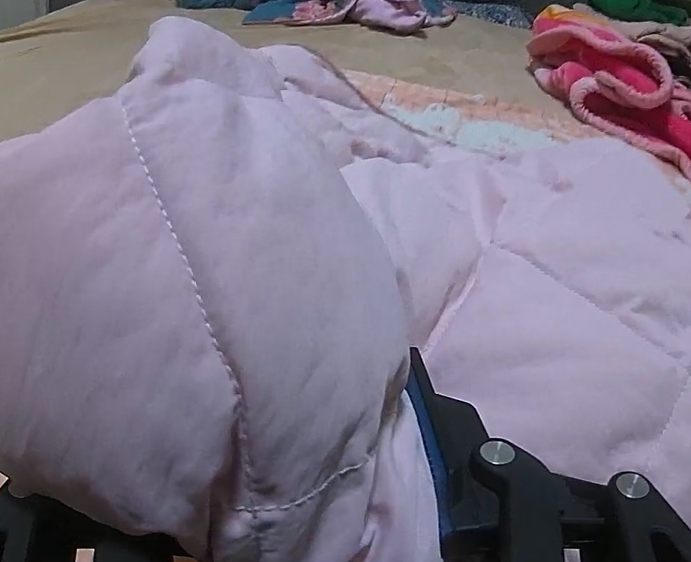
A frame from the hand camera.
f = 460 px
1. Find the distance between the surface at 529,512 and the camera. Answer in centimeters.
6.4
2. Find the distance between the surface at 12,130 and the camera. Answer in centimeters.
42.3
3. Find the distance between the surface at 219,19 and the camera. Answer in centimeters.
97.3
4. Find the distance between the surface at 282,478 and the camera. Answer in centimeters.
6.4
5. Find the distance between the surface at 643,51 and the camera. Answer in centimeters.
61.8
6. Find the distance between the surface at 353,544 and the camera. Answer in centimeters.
6.9
